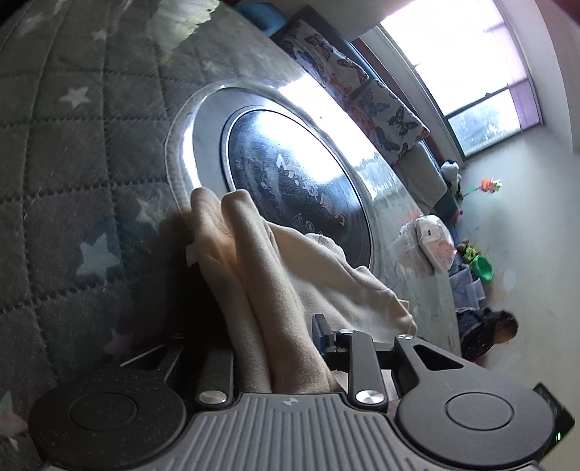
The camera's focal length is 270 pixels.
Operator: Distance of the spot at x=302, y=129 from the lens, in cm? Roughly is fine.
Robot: 33 centimeters.
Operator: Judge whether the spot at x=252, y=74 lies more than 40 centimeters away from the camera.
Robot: No.
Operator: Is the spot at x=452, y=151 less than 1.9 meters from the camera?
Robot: No.
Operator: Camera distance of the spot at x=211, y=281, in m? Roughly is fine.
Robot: 0.11 meters.
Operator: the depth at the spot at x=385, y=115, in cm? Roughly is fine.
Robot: 162 centimeters.
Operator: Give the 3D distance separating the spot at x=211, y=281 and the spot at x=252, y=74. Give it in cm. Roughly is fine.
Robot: 31 centimeters.
